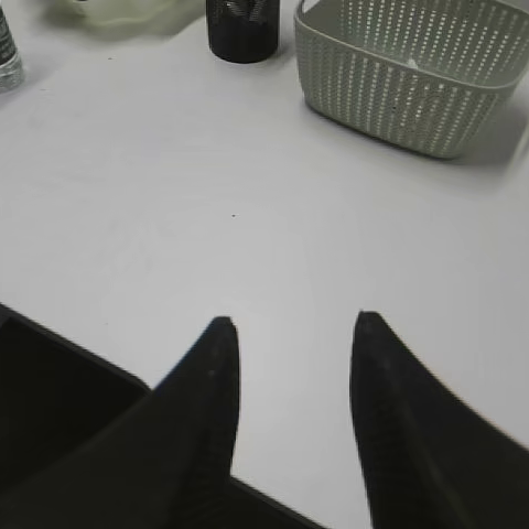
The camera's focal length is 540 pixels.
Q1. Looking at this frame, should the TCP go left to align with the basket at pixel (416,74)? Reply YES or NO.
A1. NO.

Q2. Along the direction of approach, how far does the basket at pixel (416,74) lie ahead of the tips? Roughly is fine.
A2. Roughly 0.35 m.

